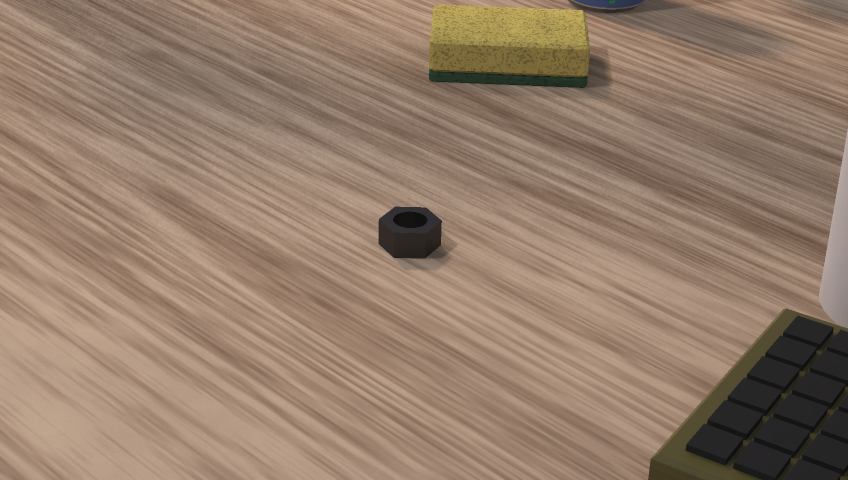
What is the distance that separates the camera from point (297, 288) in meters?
0.71

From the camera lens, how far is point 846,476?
0.58 metres

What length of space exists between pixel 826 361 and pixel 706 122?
0.27m

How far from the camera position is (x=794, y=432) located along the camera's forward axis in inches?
23.37

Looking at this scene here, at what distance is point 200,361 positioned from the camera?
655 millimetres

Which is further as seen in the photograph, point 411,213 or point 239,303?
point 411,213

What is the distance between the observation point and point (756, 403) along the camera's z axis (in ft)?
2.00

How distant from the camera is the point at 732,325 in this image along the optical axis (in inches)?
27.20

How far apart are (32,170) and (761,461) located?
1.350 feet

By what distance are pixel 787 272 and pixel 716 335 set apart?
0.07 m

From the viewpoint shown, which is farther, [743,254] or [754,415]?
[743,254]

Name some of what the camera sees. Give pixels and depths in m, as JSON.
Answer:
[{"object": "nut", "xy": [410, 232], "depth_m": 0.729}]

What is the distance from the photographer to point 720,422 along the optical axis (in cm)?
59.8

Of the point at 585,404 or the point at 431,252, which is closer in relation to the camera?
the point at 585,404

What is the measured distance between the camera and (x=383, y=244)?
741 millimetres

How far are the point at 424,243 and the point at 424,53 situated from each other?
25.0cm

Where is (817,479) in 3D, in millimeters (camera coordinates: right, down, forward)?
(142, 86, 569)

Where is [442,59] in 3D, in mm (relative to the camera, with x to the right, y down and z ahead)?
(11, -104, 908)
